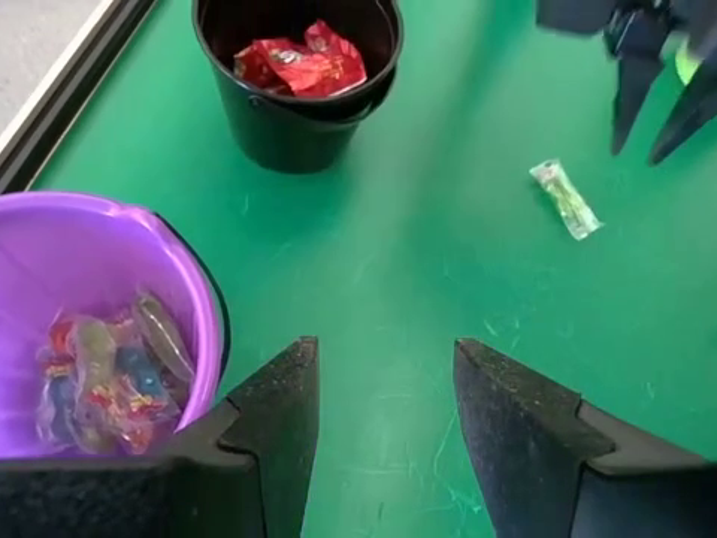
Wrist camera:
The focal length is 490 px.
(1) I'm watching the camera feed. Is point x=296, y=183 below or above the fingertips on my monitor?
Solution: In the shot, point x=296, y=183 is above the fingertips.
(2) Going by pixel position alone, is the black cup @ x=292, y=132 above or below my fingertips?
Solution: The black cup @ x=292, y=132 appears above the fingertips in the 2D image.
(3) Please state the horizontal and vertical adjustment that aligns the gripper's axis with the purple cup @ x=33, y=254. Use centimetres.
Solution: To line the gripper up with the purple cup @ x=33, y=254 in its own frame, it should move 18.5 cm left and 2.6 cm down.
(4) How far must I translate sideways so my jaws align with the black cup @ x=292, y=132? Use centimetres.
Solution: The arm's lateral step to align the jaws with the black cup @ x=292, y=132 is 4.9 cm left.
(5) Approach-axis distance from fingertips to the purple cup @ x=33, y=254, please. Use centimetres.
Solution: The axial distance from the jaws to the purple cup @ x=33, y=254 is 15.9 cm.
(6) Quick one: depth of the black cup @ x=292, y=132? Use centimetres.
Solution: The z-distance from the camera to the black cup @ x=292, y=132 is 34.6 cm.
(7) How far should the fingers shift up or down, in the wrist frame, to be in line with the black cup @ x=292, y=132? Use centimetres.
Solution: In the wrist view, the vertical jog that puts the tool tip in line with the black cup @ x=292, y=132 is 3.2 cm up.
